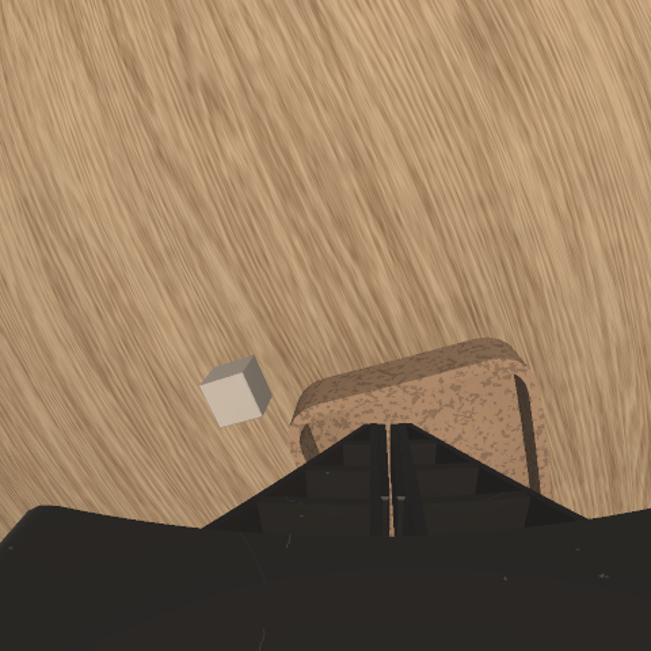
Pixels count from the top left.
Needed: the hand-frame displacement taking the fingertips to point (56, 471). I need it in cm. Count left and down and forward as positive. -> [25.9, 14.2, 15.3]
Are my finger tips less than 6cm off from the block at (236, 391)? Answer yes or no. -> No.
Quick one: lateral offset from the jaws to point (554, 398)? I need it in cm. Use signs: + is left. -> -11.2
